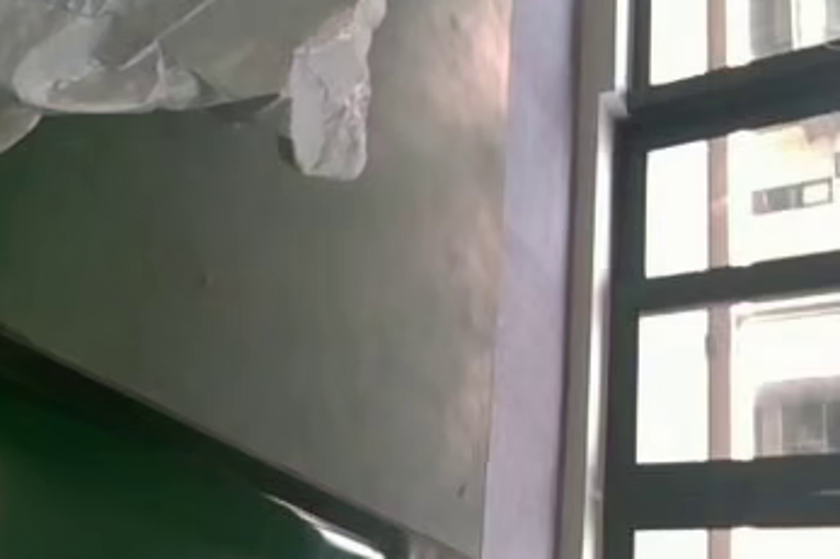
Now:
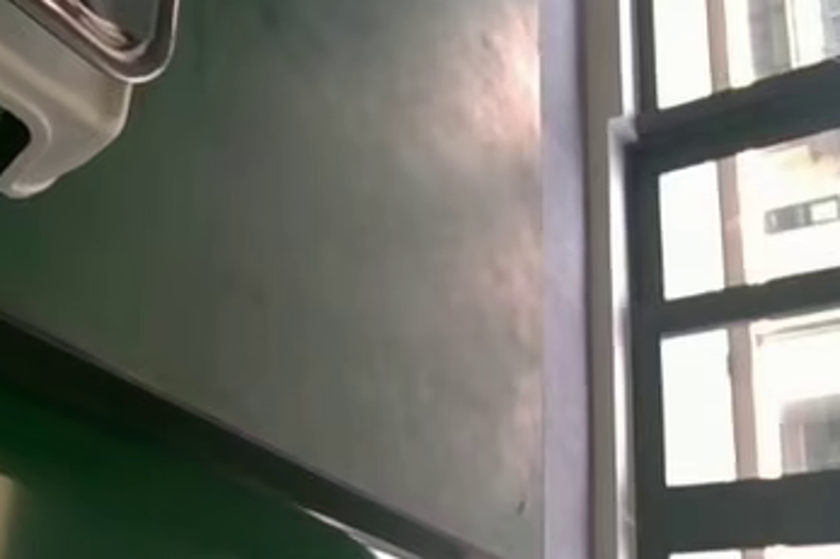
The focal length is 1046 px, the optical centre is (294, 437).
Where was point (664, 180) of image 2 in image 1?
[652, 157]
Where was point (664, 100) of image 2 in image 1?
[657, 76]
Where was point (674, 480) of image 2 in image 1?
[644, 458]
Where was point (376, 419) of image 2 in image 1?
[318, 404]
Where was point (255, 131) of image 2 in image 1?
[205, 116]
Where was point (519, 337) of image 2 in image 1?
[473, 323]
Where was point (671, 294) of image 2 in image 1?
[652, 272]
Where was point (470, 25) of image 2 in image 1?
[438, 6]
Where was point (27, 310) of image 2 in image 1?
out of view
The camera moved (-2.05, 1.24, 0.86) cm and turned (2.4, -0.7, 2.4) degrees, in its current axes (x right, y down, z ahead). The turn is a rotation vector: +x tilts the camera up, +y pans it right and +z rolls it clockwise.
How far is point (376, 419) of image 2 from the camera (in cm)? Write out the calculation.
Same point in image 1: (318, 404)
Lens distortion: small
Corrected for the turn = (318, 404) rotated by (-2.4, 0.7, -2.4) degrees = (330, 447)
Parallax in x = 330 - 376 = -46 px
Pixels from centre = 330 - 294 = 36 px
Depth = (focal length * move right - pixels from centre * move ahead) / parallax = (1046 * (-2.05) - 36 * 0.86) / (-46) = (-2144.3 - 30.96) / (-46) = -2175.26 / (-46) = 47.3 cm
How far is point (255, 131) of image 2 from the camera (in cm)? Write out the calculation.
Same point in image 1: (205, 116)
Lens distortion: small
Corrected for the turn = (205, 116) rotated by (-2.4, 0.7, -2.4) degrees = (207, 167)
Parallax in x = 207 - 255 = -48 px
Pixels from centre = 207 - 294 = -87 px
Depth = (focal length * move right - pixels from centre * move ahead) / parallax = (1046 * (-2.05) - (-87) * 0.86) / (-48) = (-2144.3 - (-74.82)) / (-48) = -2069.48 / (-48) = 43.1 cm
